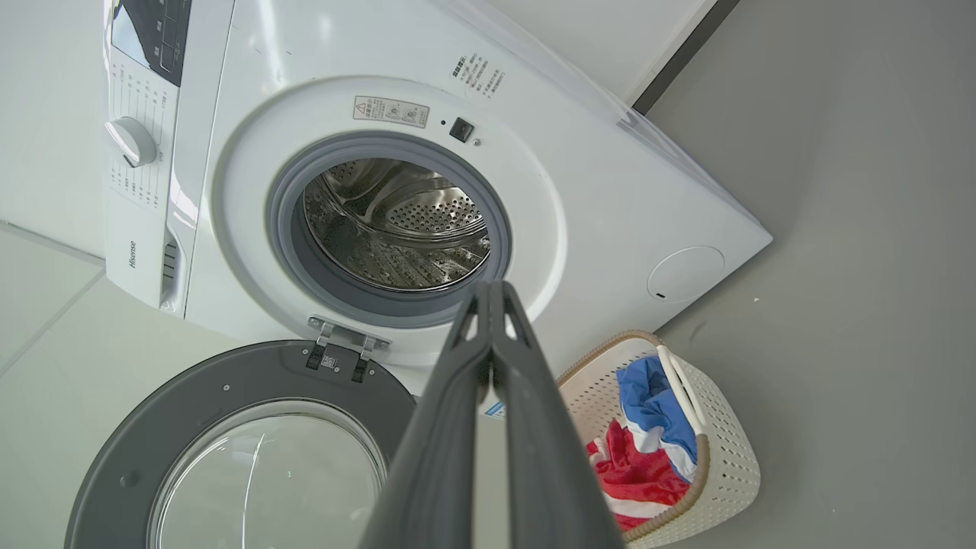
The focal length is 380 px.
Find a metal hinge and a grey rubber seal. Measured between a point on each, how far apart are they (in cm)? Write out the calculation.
Metal hinge: at (337, 338), depth ~ 64.2 cm
Grey rubber seal: at (374, 306), depth ~ 64.9 cm
Gap in the image plane ~ 8.2 cm
Depth gap = 64.9 - 64.2 = 0.7 cm
Total distance = sqrt(gap in the image plane**2 + depth gap**2) = sqrt(8.2**2 + 0.7**2) = 8.2 cm
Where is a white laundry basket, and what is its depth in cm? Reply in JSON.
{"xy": [723, 490], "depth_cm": 39.4}
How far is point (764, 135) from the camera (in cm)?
63.7
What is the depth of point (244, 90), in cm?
38.7
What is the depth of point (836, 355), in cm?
43.2
